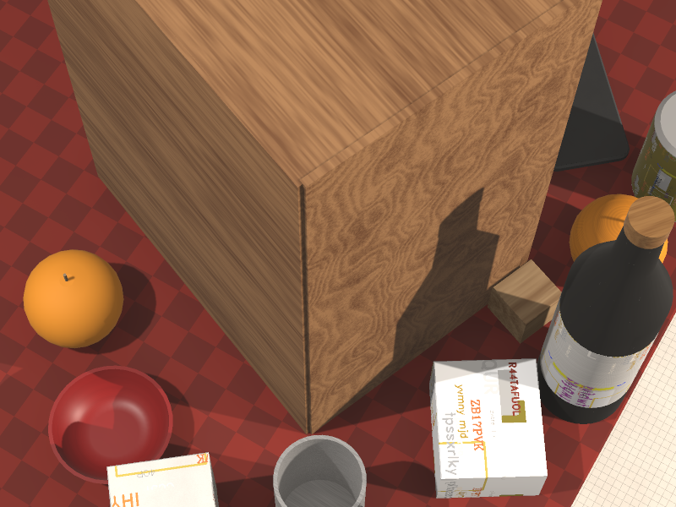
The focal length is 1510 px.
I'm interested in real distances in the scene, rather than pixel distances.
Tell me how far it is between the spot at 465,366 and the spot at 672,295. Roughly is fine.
Around 19 centimeters.
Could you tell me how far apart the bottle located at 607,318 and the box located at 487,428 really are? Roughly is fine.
They're about 17 centimeters apart.
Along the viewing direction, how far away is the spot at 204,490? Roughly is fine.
Approximately 111 centimeters.
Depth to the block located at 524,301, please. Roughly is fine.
It's roughly 123 centimeters from the lens.
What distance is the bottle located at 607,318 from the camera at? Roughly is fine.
Roughly 105 centimeters from the viewpoint.
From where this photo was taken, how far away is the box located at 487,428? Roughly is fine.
Somewhere near 117 centimeters.
